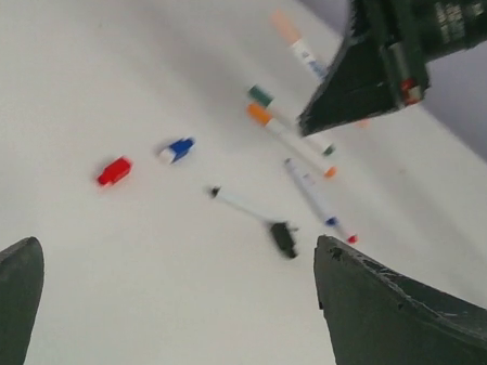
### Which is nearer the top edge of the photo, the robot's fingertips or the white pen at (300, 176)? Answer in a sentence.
The white pen at (300, 176) is nearer the top of the photo than the robot's fingertips.

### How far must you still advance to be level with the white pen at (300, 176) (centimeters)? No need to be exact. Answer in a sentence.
The forward offset of the white pen at (300, 176) from the gripper's fingertips along the tool axis is 24 centimeters.

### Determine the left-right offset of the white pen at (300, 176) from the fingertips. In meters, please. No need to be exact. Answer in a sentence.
To line the gripper up with the white pen at (300, 176), it needs to move 0.12 meters right.

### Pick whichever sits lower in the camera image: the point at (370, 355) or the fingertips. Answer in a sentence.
The point at (370, 355) is lower in the camera image.

